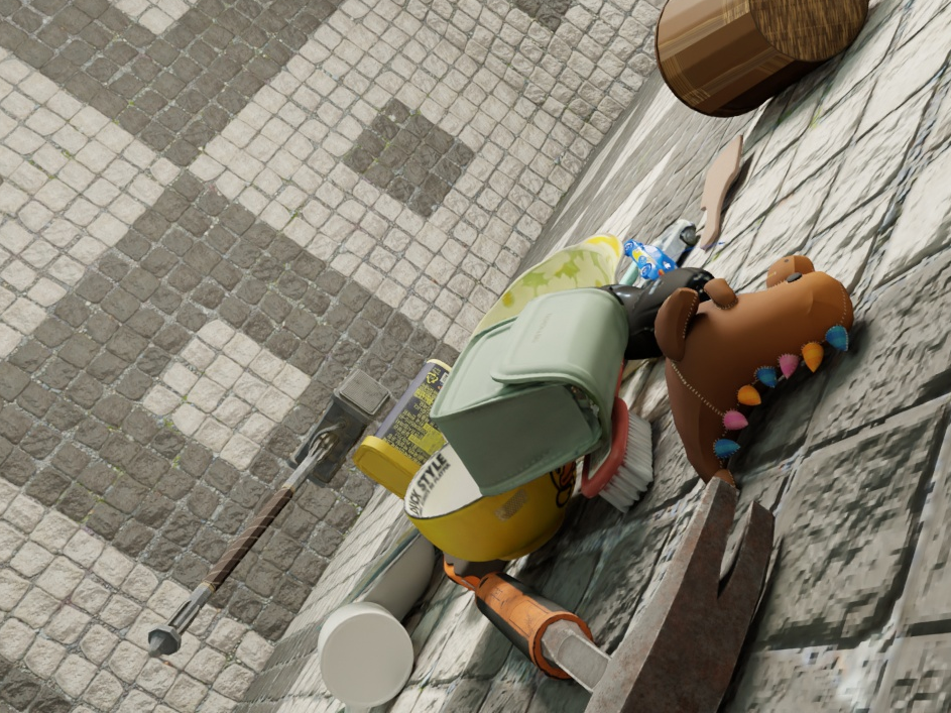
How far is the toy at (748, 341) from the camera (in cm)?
39.8
